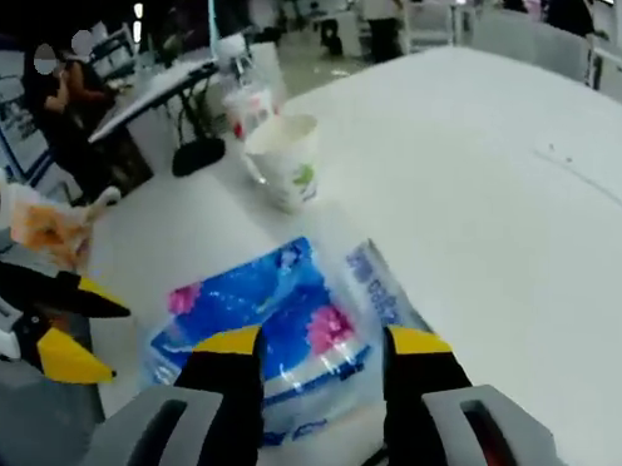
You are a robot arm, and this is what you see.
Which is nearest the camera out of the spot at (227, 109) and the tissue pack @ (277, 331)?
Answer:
The tissue pack @ (277, 331).
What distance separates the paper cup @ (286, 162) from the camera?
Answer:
21.6 cm.
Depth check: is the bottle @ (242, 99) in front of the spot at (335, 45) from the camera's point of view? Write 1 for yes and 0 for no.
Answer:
1
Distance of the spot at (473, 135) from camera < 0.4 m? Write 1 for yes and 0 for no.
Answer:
1
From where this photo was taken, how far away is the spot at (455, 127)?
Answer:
31.3 cm.
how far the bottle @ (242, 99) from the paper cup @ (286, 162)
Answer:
8.9 cm.
